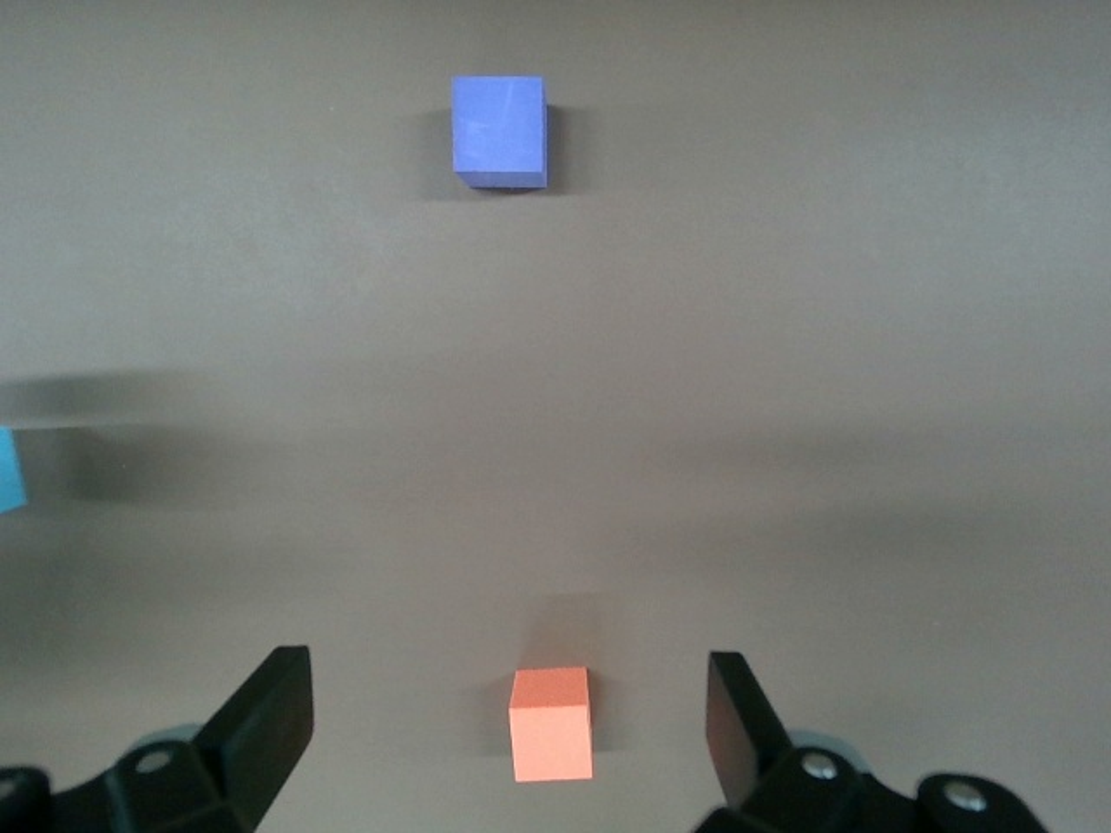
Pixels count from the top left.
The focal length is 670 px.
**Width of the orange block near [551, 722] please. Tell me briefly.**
Somewhere near 63 millimeters.

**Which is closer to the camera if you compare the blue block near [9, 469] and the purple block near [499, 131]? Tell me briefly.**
Going with the purple block.

